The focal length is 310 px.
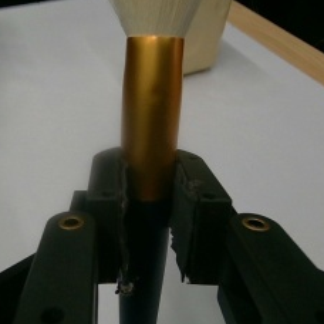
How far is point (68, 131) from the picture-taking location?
0.986ft

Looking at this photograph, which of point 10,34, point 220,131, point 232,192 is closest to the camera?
point 232,192

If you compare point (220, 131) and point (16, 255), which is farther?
point (220, 131)

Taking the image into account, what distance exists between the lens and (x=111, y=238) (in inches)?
2.65

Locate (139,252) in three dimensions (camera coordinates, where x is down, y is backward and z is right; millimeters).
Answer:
(25, -86, -6)

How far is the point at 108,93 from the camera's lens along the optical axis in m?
0.347

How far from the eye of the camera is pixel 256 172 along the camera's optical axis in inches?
11.39

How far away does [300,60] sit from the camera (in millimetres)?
462

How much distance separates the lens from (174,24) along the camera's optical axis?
0.235 ft

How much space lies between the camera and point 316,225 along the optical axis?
25.9 centimetres

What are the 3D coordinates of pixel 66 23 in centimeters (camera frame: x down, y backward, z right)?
(-21.2, -45.4, -14.6)

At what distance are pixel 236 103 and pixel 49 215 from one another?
0.233m

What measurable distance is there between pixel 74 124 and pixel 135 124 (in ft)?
0.812

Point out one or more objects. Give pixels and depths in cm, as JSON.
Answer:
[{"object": "brush", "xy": [152, 120], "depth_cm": 7.7}]

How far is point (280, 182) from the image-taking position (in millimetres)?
285

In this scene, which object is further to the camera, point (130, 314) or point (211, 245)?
point (130, 314)

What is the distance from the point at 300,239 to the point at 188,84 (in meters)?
0.205

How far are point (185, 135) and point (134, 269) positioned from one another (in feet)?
0.764
